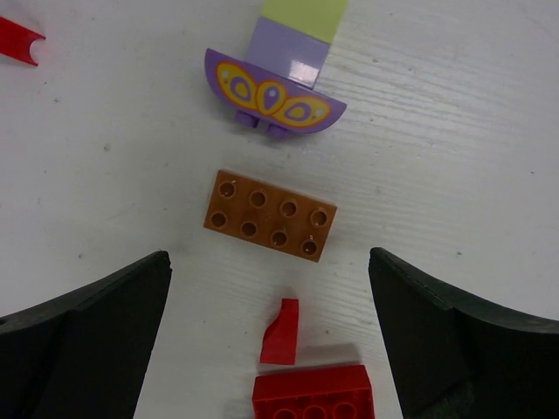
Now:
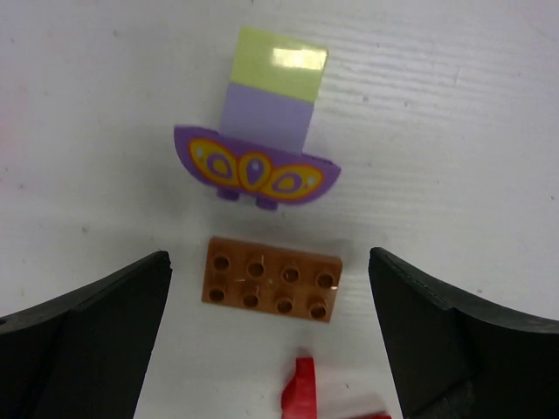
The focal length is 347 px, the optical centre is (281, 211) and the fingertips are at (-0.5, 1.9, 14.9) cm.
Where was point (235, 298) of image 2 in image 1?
[235, 225]
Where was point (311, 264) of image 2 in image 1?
[308, 201]
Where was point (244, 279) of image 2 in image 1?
[245, 208]
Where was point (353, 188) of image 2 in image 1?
[353, 140]
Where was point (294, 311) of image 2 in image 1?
[288, 244]
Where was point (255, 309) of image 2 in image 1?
[252, 239]
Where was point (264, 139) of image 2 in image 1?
[282, 70]
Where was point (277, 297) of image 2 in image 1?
[273, 228]
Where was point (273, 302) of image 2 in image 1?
[270, 233]
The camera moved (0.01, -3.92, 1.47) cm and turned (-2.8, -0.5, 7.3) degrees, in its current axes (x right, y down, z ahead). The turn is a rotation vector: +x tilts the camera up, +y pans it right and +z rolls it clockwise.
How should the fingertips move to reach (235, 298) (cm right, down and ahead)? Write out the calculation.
Same point in image 1: (235, 225)
Lens distortion: small
Without the rotation = (235, 225) rotated by (2.8, 0.5, -7.3) degrees = (239, 214)
Disparity in y = 214 - 298 = -84 px
Pixels from centre = 214 - 211 = 3 px
Depth = (focal length * move down - pixels from centre * move ahead) / disparity = (347 * (-3.92) - 3 * 1.47) / (-84) = (-1360.24 - 4.41) / (-84) = -1364.65 / (-84) = 16.2 cm
Right of the camera = (x - centre x) * depth / focal length = (235 - 281) * 16.2 / 347 = -2.1 cm
Down from the camera = (y - centre y) * depth / focal length = (298 - 211) * 16.2 / 347 = 4.1 cm
From the fingertips = (right, down, depth) - fingertips = (-2.1, 4.1, 16.2) - (-0.5, 1.9, 14.9) = (-1.6, 2.2, 1.3) cm
Would the fingertips close on that exact spot? no
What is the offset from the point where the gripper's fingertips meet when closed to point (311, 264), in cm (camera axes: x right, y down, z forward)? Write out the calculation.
Same point in image 1: (308, 201)
Lens distortion: small
Without the rotation = (308, 201) rotated by (2.8, 0.5, -7.3) degrees = (309, 180)
Disparity in y = 180 - 264 = -84 px
Pixels from centre = 180 - 211 = -31 px
Depth = (focal length * move down - pixels from centre * move ahead) / disparity = (347 * (-3.92) - (-31) * 1.47) / (-84) = (-1360.24 - (-45.57)) / (-84) = -1314.67 / (-84) = 15.7 cm
Right of the camera = (x - centre x) * depth / focal length = (311 - 281) * 15.7 / 347 = 1.4 cm
Down from the camera = (y - centre y) * depth / focal length = (264 - 211) * 15.7 / 347 = 2.4 cm
From the fingertips = (right, down, depth) - fingertips = (1.4, 2.4, 15.7) - (-0.5, 1.9, 14.9) = (1.9, 0.5, 0.8) cm
Would the fingertips close on that exact spot? yes
